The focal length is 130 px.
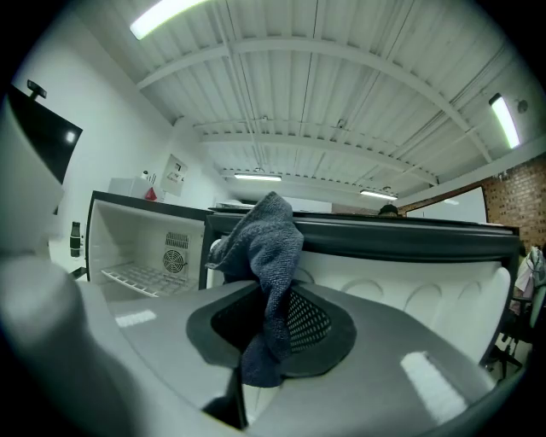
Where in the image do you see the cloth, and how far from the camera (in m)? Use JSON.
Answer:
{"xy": [266, 248], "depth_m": 0.093}

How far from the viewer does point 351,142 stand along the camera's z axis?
1937 millimetres

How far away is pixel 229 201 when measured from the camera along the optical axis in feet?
13.286

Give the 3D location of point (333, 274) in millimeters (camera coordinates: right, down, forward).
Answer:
(50, 51, 101)

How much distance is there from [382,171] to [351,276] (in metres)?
3.524

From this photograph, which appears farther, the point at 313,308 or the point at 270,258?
the point at 270,258

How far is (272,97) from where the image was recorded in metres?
1.385

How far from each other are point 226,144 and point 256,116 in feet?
3.636

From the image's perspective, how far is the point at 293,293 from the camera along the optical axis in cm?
8.3

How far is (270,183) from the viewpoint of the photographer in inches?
156.02

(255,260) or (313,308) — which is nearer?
(313,308)

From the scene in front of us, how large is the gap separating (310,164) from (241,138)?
1.669m

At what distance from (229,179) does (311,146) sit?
3.009 meters

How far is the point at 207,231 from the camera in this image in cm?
16.6

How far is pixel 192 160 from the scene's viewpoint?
7.234 feet

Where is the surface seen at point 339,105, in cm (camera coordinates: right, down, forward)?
(84.4, -148.0, 130.8)

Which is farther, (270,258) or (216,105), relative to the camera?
(216,105)

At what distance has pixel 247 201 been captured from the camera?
14.029 feet
